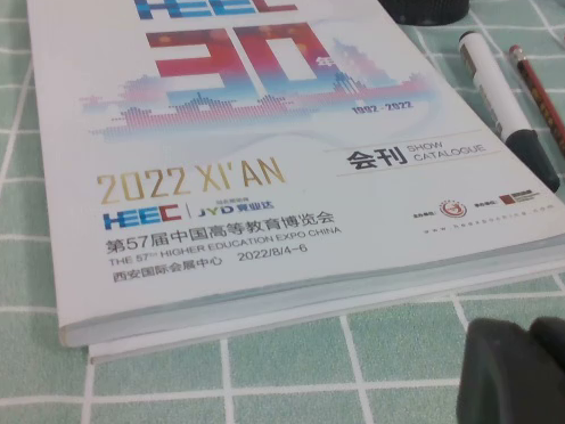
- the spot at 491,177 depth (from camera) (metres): 0.325
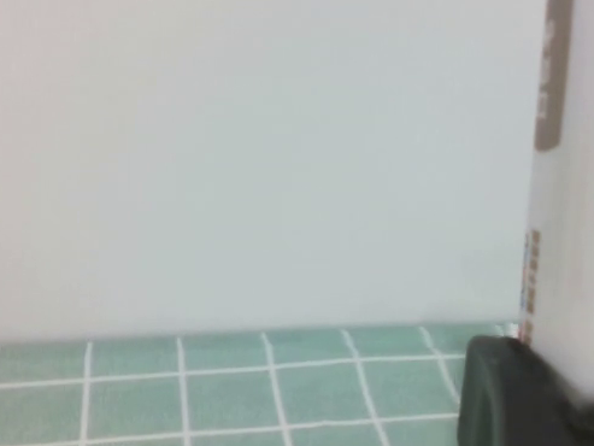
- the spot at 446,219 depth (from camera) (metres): 0.405
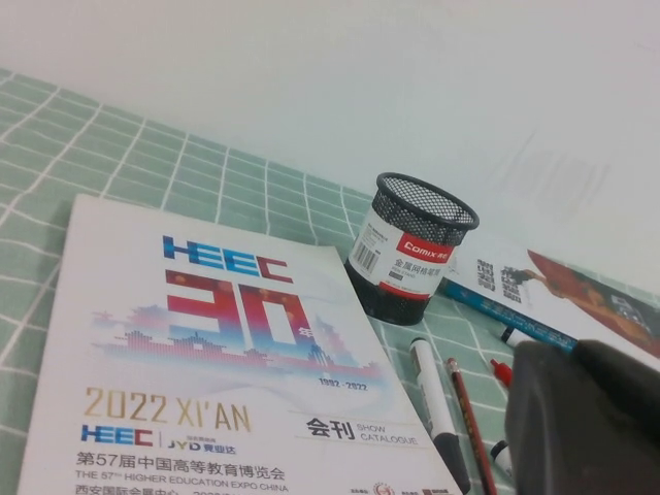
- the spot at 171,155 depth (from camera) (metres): 0.666
